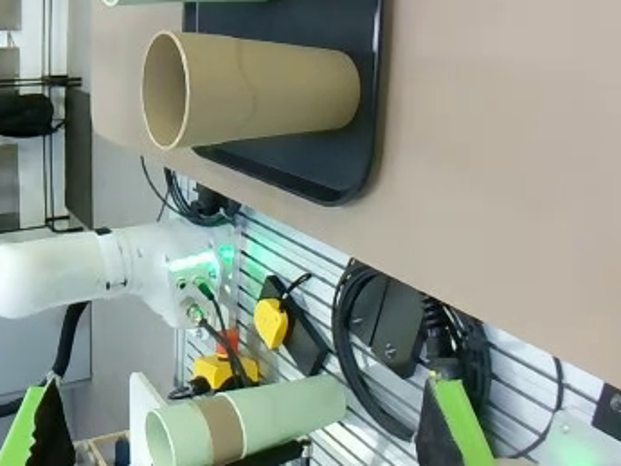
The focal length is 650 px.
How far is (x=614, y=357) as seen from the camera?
14.06 inches

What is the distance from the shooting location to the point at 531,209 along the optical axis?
1.308ft

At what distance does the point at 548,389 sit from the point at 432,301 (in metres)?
0.149

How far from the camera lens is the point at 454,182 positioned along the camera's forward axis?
0.449 meters

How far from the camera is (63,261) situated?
901mm

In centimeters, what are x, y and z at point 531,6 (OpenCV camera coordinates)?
(14.2, -13.9, 37.3)

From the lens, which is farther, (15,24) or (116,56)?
(15,24)

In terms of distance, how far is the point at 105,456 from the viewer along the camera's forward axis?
3454mm

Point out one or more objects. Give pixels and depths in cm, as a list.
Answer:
- tray (342,40): 52.0 cm

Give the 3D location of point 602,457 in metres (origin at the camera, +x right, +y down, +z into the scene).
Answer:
(0.260, 0.195, 0.506)

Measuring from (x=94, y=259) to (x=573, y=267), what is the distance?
737 mm

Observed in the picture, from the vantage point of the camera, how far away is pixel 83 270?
0.919 metres

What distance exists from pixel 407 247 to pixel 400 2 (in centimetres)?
18.6

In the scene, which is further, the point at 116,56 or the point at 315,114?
the point at 116,56

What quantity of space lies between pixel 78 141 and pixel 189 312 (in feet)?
11.271

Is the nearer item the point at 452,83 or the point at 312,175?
the point at 452,83

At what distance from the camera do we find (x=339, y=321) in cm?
78.0

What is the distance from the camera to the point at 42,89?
4.018 meters
